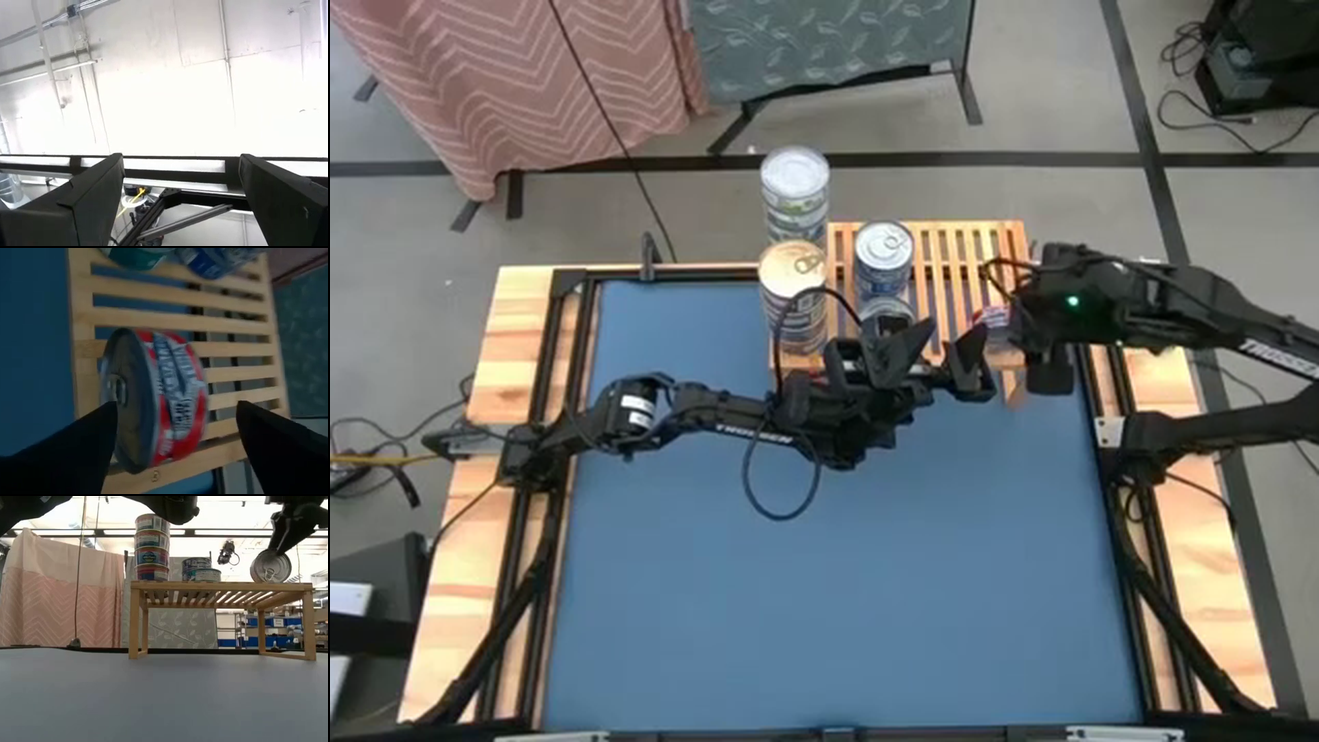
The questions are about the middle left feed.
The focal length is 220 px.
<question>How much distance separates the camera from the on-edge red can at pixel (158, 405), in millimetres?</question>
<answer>I'd estimate 101 millimetres.</answer>
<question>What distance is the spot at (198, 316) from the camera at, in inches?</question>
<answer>I'd estimate 8.9 inches.</answer>
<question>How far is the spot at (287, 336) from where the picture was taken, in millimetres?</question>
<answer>Estimated at 1625 millimetres.</answer>
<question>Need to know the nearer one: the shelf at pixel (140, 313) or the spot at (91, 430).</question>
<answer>That would be the spot at (91, 430).</answer>
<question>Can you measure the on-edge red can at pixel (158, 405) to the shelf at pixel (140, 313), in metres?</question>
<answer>Looks like 0.116 metres.</answer>
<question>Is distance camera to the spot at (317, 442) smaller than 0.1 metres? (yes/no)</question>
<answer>Yes.</answer>
